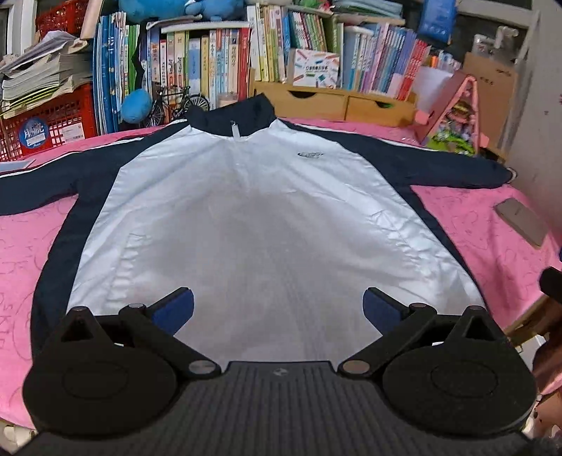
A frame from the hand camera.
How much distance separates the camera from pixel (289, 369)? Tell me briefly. 5.9 cm, roughly.
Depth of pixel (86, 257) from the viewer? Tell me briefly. Approximately 18.4 cm.
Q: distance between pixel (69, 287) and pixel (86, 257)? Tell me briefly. About 3.6 cm, straight-line.
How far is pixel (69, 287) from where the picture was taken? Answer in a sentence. The depth is 15.6 cm.
